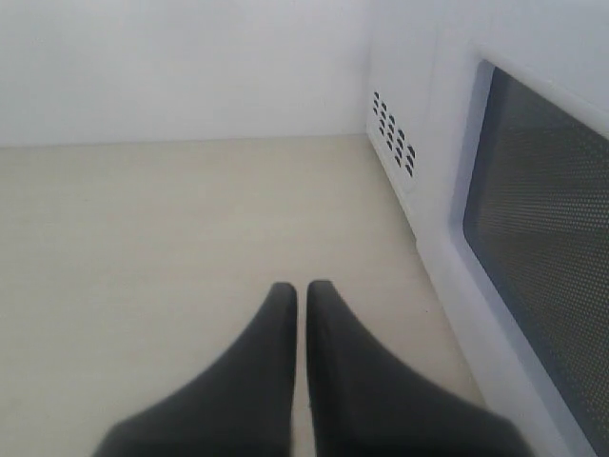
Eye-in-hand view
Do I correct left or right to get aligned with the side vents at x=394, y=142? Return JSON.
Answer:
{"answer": "right"}
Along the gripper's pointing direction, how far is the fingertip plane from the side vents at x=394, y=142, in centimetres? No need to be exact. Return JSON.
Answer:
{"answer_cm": 37}
